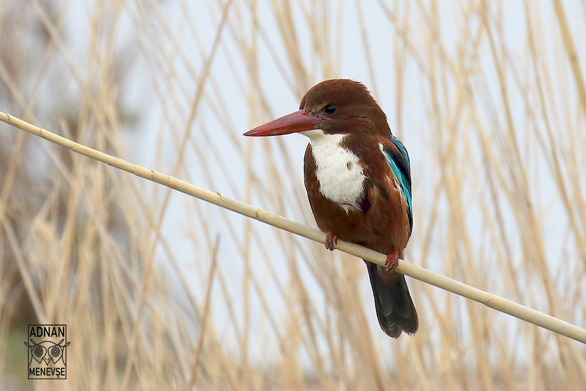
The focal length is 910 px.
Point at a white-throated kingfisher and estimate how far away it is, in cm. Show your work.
Position in the image: (356, 185)
Opposite edges: (320, 82), (411, 332)
Size in the image = √((411 - 320)² + (332 - 82)²) = 266 px
Real size ≈ 22.0 cm
Distance from the camera = focal length · real size / size in the image = 910 · 22.0 / 266 = 75.3 cm
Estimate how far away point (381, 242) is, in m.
0.774
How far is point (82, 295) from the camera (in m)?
1.013
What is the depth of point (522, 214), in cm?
90.0
